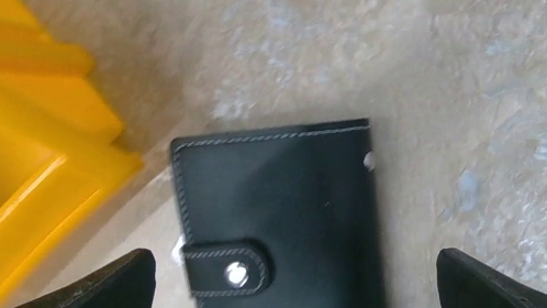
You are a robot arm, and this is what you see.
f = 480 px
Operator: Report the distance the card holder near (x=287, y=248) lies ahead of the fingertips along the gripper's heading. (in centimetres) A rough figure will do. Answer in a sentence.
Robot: In the pointing direction, the distance still to close between the jaws and the card holder near (x=287, y=248) is 2 centimetres.
